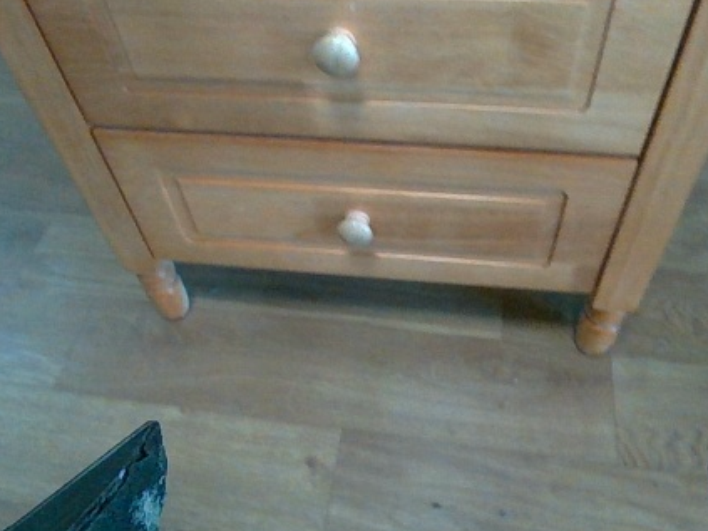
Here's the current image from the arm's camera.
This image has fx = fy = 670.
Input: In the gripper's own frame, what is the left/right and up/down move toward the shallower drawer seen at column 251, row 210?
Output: To center the shallower drawer seen at column 251, row 210 on the tool axis, the gripper moves 101 millimeters to the left and 135 millimeters down.
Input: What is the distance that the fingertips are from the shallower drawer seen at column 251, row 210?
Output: Measured from the fingertips, the shallower drawer seen at column 251, row 210 is 433 millimeters away.
